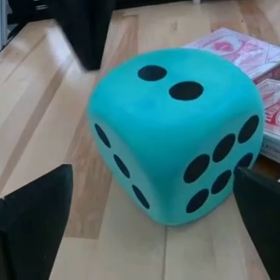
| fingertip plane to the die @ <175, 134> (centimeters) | 1.8 |
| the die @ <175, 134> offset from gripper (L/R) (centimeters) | right: 1.0 |
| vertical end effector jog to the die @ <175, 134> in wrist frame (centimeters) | up: 1.1 |
